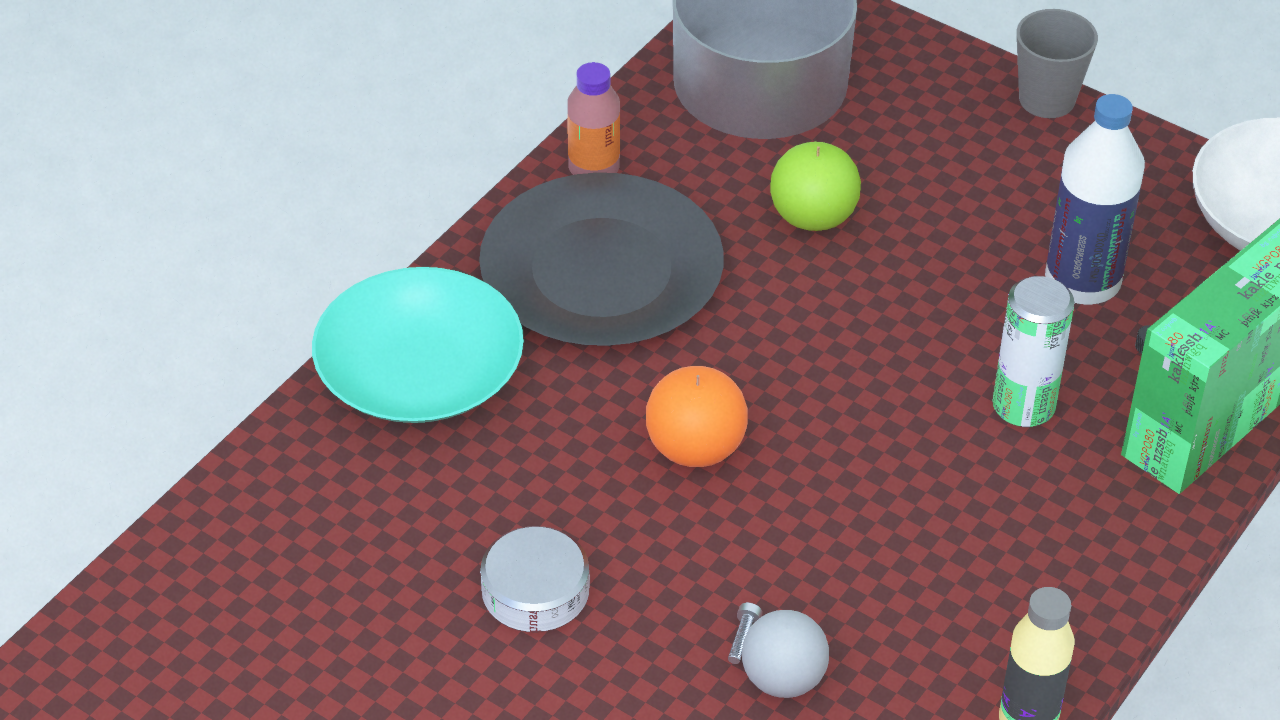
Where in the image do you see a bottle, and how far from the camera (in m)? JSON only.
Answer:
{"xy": [1039, 659], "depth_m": 1.985}

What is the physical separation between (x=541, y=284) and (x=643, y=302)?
0.301ft

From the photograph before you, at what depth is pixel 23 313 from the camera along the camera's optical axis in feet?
11.369

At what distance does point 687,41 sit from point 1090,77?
4.727ft

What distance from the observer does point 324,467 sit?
88.15 inches

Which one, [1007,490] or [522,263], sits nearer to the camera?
[1007,490]

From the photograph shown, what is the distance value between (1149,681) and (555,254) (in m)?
1.050

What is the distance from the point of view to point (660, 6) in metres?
3.886

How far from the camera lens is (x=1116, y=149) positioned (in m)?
2.258

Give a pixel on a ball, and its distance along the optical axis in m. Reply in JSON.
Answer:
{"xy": [785, 653], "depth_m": 2.039}

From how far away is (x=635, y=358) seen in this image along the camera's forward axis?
2.325 meters

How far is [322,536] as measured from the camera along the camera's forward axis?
2189 millimetres

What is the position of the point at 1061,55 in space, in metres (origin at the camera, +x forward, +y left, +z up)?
(2.546, -0.395, 0.285)

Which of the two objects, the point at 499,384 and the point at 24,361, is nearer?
the point at 499,384

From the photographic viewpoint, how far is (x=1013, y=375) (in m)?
2.231

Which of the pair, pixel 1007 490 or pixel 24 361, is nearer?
pixel 1007 490

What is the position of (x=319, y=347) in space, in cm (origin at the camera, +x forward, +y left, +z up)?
(228.7, 27.0, 1.1)

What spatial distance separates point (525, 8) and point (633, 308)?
159.7 centimetres

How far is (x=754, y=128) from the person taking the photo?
98.60 inches
